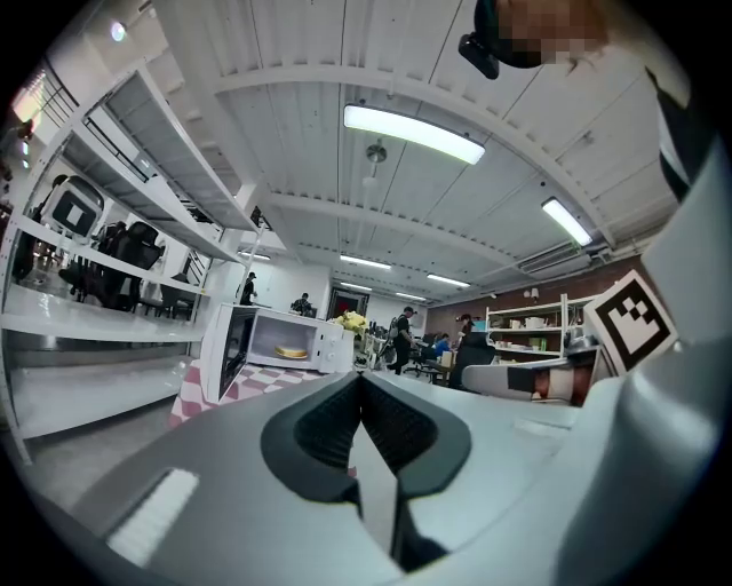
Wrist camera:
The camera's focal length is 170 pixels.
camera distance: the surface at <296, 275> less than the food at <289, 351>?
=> No.
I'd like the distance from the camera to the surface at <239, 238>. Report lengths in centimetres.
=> Its depth is about 200.5 centimetres.
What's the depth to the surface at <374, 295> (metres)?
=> Looks like 5.275 metres.
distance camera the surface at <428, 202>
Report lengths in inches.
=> The camera is 90.3 inches from the surface at <428, 202>.
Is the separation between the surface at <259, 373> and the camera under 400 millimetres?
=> No.
